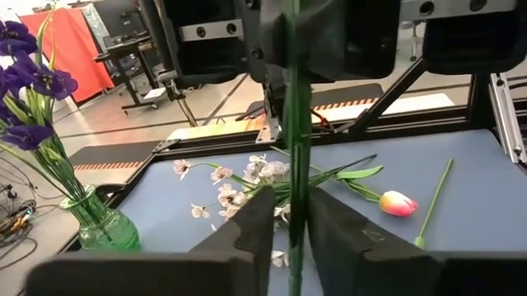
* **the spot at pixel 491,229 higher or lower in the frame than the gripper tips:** lower
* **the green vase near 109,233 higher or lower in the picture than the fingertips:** lower
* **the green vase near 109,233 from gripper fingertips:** 38.6 centimetres
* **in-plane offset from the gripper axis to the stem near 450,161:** 29.4 centimetres to the right, 11.1 centimetres down
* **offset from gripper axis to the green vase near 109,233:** 24.3 centimetres to the left, 19.4 centimetres down
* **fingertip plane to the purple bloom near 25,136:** 12.3 centimetres
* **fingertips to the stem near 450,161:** 44.1 centimetres
